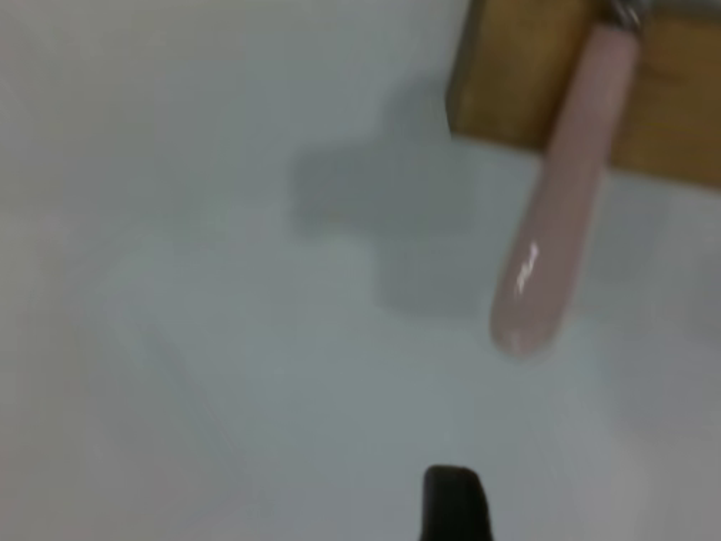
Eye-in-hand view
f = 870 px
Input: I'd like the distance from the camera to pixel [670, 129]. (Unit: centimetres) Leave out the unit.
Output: 15.6
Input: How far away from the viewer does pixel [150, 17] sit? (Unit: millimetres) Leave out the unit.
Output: 166
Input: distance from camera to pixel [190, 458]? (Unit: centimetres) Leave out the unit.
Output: 20.7
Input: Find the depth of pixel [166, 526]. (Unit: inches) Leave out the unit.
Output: 8.5
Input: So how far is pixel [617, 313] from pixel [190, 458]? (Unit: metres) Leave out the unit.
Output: 0.104
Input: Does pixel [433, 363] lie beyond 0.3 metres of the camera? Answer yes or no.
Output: no
